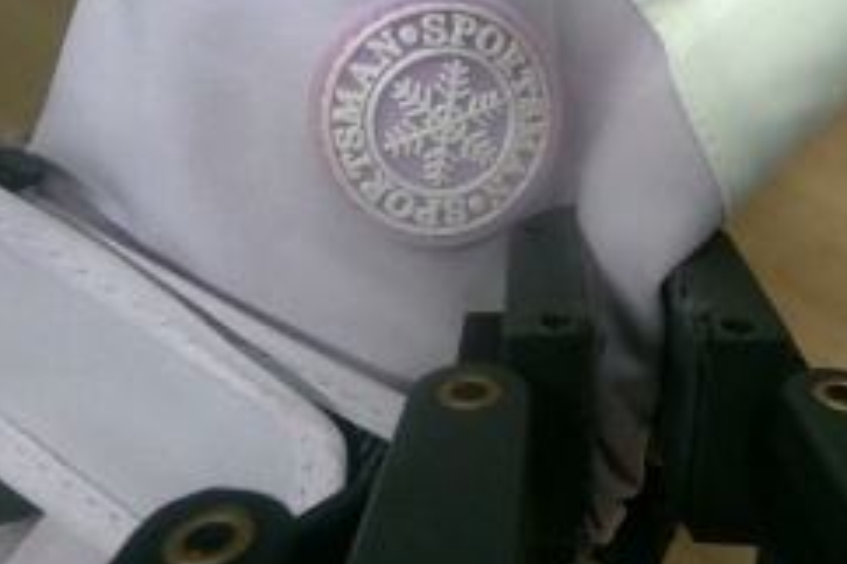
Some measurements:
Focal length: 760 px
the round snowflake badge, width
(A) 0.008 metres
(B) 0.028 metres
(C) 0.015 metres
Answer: (B)
